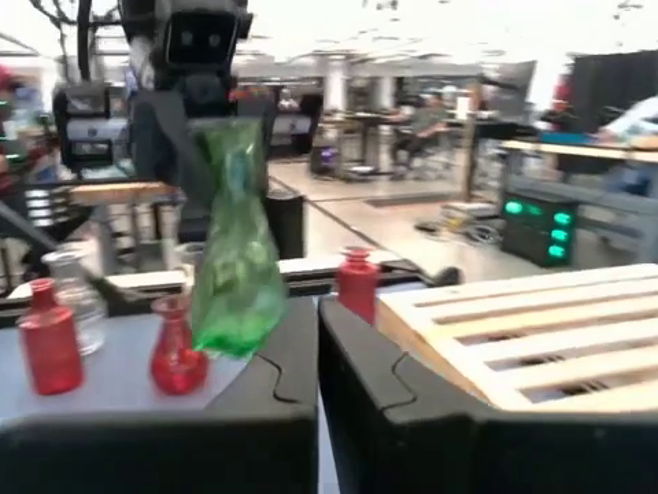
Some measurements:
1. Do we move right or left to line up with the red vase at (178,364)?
Left
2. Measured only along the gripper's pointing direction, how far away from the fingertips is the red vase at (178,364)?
31.6 centimetres
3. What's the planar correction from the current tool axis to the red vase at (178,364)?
Left by 10.8 centimetres / down by 24.0 centimetres
